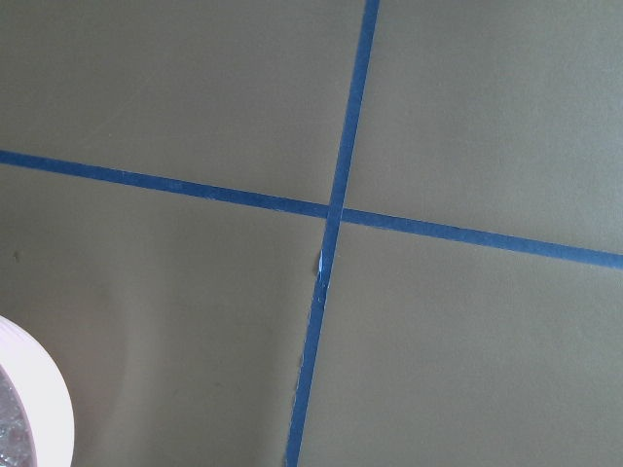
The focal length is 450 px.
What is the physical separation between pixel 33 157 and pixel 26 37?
0.09 m

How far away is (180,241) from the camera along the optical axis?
0.34 metres

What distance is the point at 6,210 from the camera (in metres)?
0.34

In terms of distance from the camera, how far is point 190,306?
0.34 metres

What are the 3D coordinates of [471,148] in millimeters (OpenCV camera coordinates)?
(116, -61, 329)

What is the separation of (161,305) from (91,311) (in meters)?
0.05

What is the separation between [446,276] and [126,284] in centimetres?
23.8

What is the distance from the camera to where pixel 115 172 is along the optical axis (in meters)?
0.34

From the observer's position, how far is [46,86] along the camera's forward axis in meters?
0.34

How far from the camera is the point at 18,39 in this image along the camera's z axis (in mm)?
346

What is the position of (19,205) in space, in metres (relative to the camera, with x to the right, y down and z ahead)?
(-0.224, -0.020, 0.344)

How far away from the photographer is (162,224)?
1.109ft

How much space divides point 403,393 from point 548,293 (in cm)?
12.7

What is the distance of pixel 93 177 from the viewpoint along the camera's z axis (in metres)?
0.34

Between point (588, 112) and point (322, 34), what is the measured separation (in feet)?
0.66

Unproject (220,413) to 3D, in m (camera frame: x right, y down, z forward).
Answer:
(-0.068, 0.134, 0.333)

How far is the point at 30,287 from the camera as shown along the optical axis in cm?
34.2

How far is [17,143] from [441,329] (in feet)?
1.15
